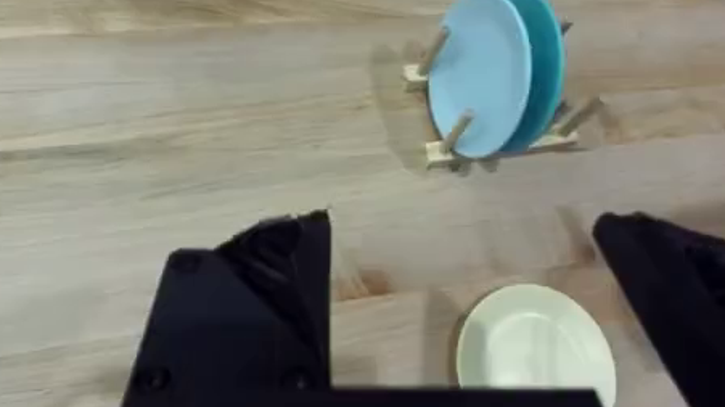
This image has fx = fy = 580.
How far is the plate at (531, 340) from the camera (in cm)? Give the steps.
Real size ≈ 11.1 cm
Opposite edges: (463, 328), (612, 357)
Apparent size = √((612 − 463)² + (357 − 328)²) = 152 px
Distance from the camera = focal length × real size ÷ apparent size = 580 × 11.1 ÷ 152 = 42.4 cm
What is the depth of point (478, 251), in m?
0.434
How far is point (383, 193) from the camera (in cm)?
43.9
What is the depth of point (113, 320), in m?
0.378
